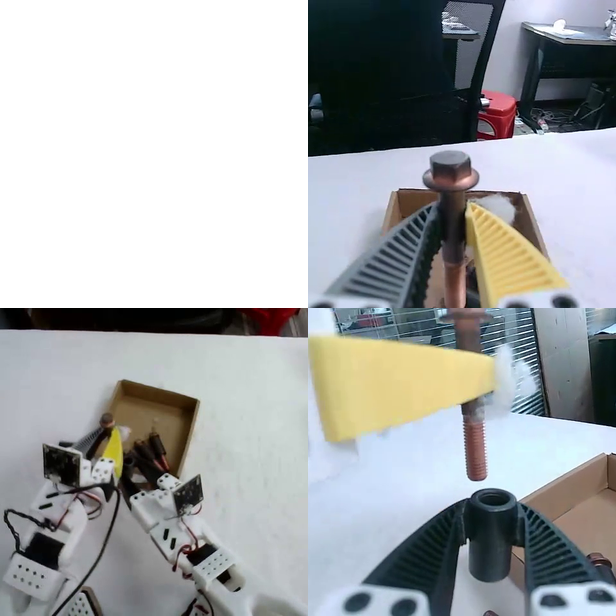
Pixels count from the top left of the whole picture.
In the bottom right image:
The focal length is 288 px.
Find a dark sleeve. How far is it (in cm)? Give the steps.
Location: (492, 533)
Endpoints: (490, 488), (499, 580)
Size in the image = sqrt((499 - 490)^2 + (580 - 488)^2) = 92 px
Physical size: about 4.2 cm
Depth = focal length * physical size / size in the image = 288 * 4.2 / 92 = 13.1 cm
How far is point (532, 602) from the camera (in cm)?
7.3
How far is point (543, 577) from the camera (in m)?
0.084
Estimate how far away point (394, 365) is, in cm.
7.5
